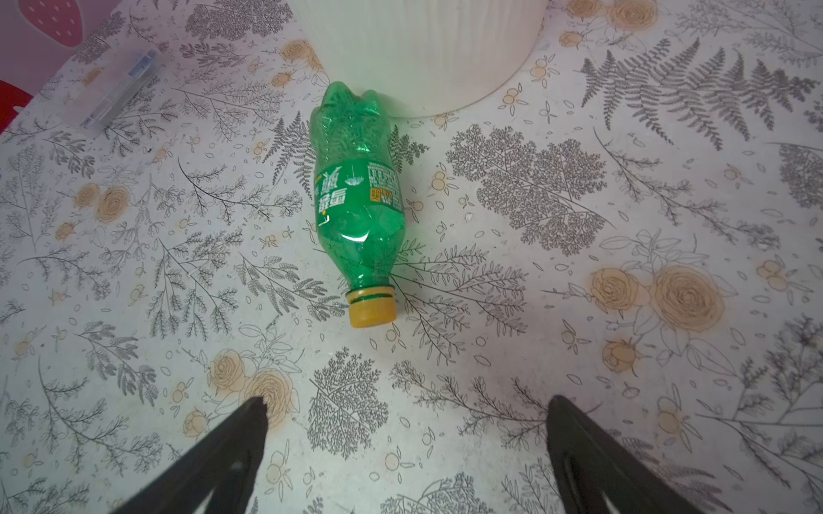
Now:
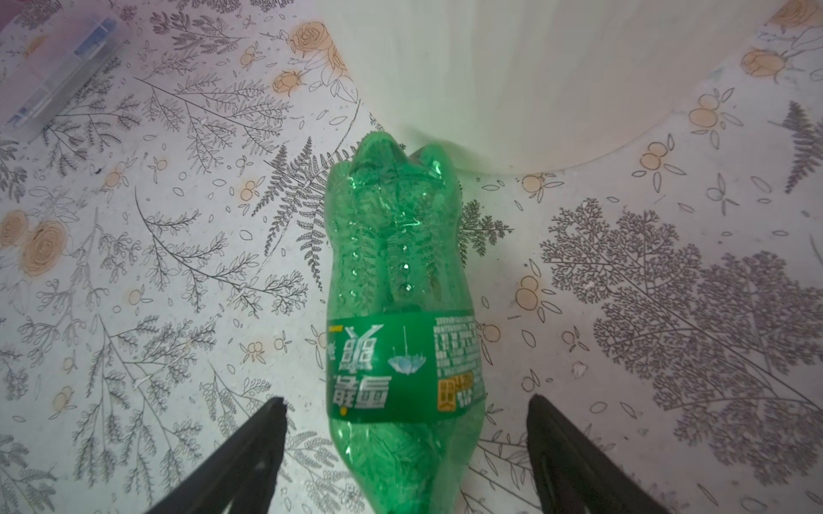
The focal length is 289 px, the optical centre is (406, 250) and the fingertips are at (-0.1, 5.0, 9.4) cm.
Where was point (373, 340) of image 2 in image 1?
[337, 174]
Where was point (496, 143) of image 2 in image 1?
[409, 91]
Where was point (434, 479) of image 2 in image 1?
[370, 233]
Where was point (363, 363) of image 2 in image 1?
[332, 185]
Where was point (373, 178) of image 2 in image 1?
[335, 111]
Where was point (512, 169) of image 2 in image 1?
[425, 111]
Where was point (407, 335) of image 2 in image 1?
[354, 169]
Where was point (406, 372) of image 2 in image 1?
[353, 184]
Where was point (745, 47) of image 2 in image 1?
[561, 30]
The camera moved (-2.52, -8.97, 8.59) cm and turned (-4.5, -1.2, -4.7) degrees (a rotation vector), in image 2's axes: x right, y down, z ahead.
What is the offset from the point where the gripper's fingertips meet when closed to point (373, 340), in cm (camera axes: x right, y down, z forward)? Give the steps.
In image 1: (337, 174)
Lens distortion: small, but non-square pixels can throw off triangulation
Depth: about 9.3 cm
Right of the camera: about -1.1 cm
Down from the camera: about 2.7 cm
From the fingertips = (right, down, depth) - fingertips = (-1.1, 2.7, 9.3) - (-0.1, 5.0, 9.4) = (-1.0, -2.3, -0.1) cm
Is that point where the fingertips would close? no
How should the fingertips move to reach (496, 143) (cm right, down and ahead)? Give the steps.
In image 1: (409, 91)
Lens distortion: small, but non-square pixels can throw off triangulation
Depth: about 13.3 cm
Right of the camera: about 4.1 cm
Down from the camera: about -4.6 cm
From the fingertips = (right, down, depth) - fingertips = (4.1, -4.6, 13.3) - (-0.1, 5.0, 9.4) = (4.2, -9.6, 3.9) cm
Is that point where the fingertips would close? no
